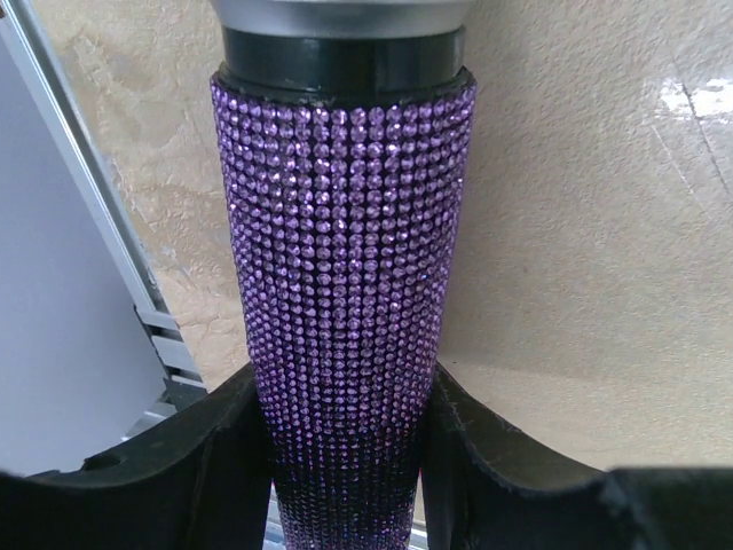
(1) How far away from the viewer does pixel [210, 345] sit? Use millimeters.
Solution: The camera is 194 mm from pixel [210, 345].
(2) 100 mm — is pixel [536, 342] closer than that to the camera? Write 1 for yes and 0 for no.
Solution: 0
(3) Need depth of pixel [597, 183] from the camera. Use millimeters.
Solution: 104 mm, roughly.
